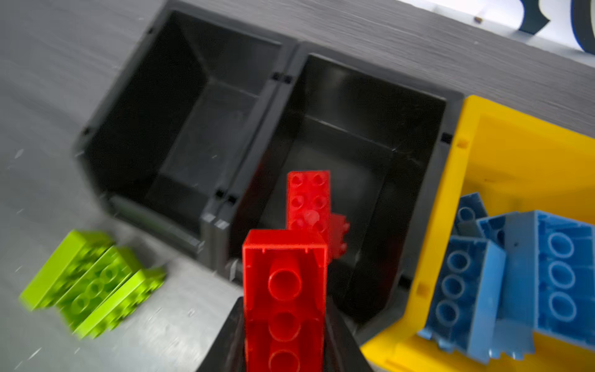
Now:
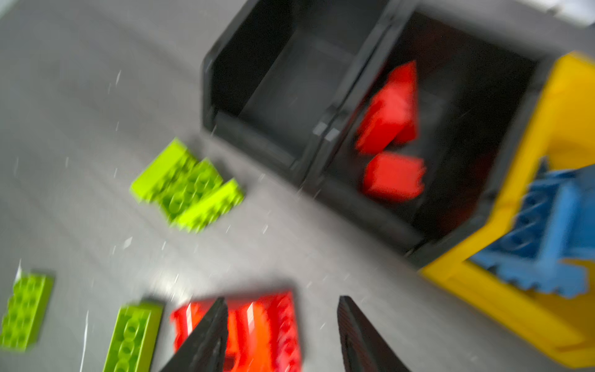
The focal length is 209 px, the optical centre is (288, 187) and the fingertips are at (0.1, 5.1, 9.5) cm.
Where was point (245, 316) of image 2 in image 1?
out of view
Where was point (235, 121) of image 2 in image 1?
[133, 205]
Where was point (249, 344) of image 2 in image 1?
out of view
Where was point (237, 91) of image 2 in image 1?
[138, 161]
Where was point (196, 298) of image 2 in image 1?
out of view
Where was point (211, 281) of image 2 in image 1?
out of view
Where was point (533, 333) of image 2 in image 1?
out of view
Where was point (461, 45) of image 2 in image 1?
[363, 86]
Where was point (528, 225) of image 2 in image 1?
[459, 295]
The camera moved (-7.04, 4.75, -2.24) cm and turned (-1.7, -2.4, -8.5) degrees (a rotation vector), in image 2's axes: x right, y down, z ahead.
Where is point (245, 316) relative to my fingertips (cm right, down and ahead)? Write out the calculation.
Match in image 1: out of view, so can't triangulate
Depth by eye ~ 17.3 cm
Right of the camera ~ -3.6 cm
Down from the camera ~ 10.0 cm
Offset = (right, down, depth) - fingertips = (-3.6, 10.0, 17.3) - (0.1, 5.1, 9.5) = (-3.7, 4.9, 7.8) cm
If I closed now, would that point be between the fingertips? no
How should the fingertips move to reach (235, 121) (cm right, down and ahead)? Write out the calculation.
Match in image 1: (133, 205)
Lens distortion: small
With the camera's turn undone = (133, 205) rotated by (1.7, 2.4, 8.5) degrees = (146, 177)
Parallax in x = 146 - 235 = -89 px
Pixels from centre = 146 - 288 = -142 px
Depth = (focal length * move right - pixels from centre * move ahead) / parallax = (209 * (-7.04) - (-142) * (-2.24)) / (-89) = (-1471.36 - 318.08) / (-89) = -1789.44 / (-89) = 20.1 cm
Right of the camera ~ -5.1 cm
Down from the camera ~ -5.9 cm
Offset = (right, down, depth) - fingertips = (-5.1, -5.9, 20.1) - (0.1, 5.1, 9.5) = (-5.2, -11.0, 10.6) cm
If I closed now, would that point be between the fingertips? no
